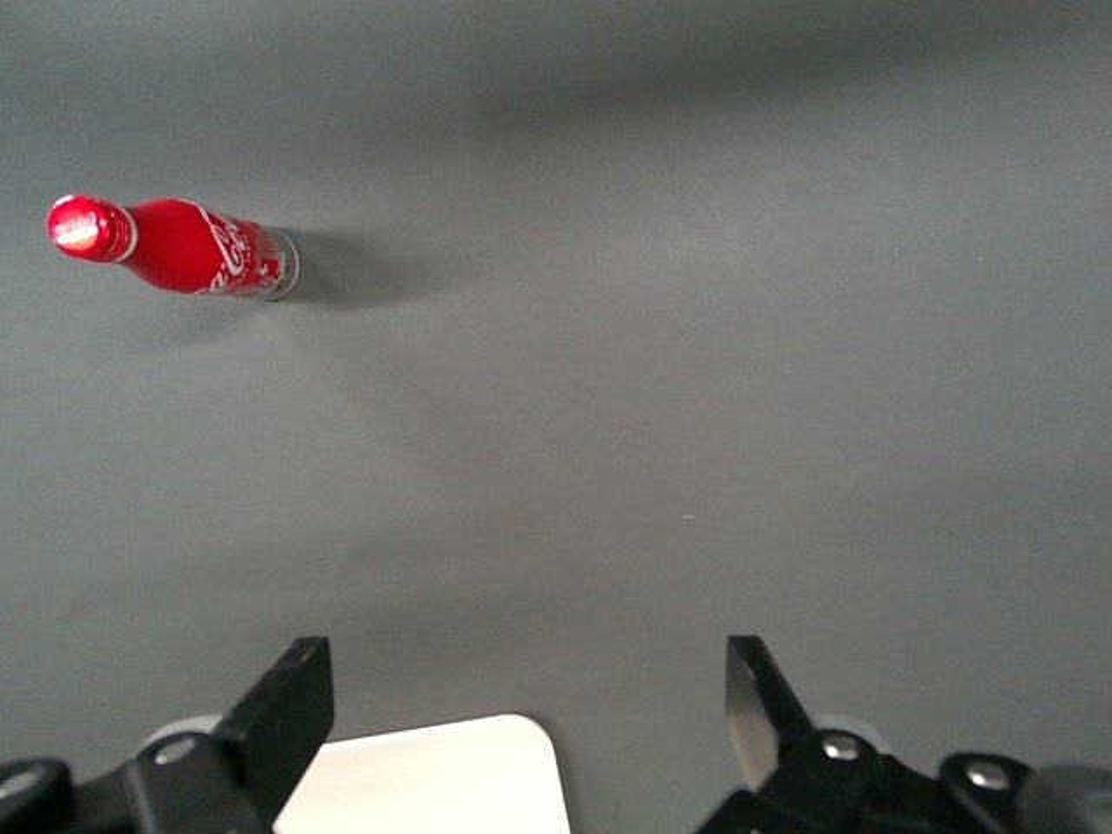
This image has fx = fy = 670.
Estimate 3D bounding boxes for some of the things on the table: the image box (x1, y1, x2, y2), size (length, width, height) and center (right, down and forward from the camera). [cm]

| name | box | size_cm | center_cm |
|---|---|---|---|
| red coca-cola bottle | [47, 195, 299, 301] | [4.7, 4.6, 18.3] | [-20.1, -9.5, 39.2] |

